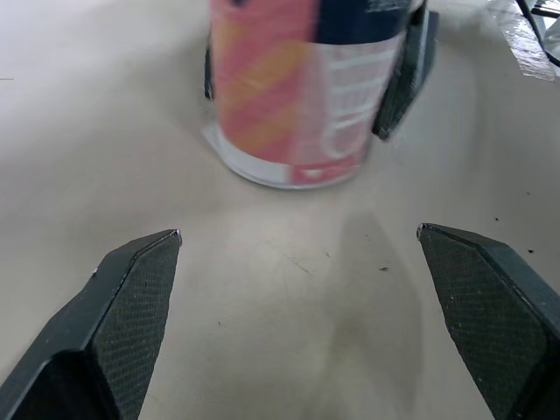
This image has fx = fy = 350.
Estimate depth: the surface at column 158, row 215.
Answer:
It's roughly 11.8 cm from the lens.
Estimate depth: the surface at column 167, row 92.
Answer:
It's roughly 16.4 cm from the lens.
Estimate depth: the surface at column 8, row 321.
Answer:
It's roughly 8.9 cm from the lens.
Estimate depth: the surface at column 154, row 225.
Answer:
It's roughly 11.6 cm from the lens.
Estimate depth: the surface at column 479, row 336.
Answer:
It's roughly 7.3 cm from the lens.
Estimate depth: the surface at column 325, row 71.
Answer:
It's roughly 9.5 cm from the lens.
